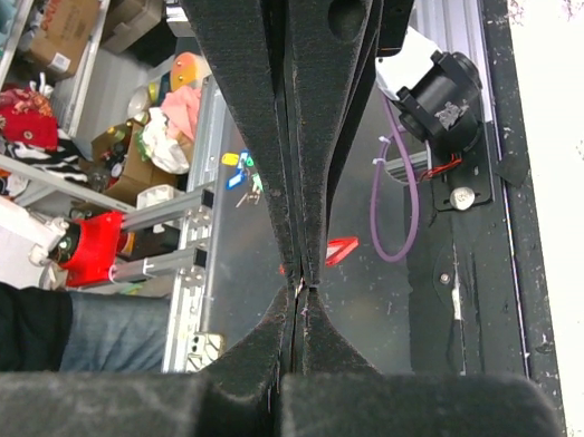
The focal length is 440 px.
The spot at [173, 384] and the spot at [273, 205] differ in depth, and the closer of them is the spot at [173, 384].
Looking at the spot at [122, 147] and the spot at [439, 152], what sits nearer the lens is the spot at [439, 152].
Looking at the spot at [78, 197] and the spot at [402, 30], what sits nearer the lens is the spot at [402, 30].
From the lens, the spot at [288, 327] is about 10.2 centimetres away.
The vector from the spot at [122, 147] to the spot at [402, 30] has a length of 215.2 centimetres.
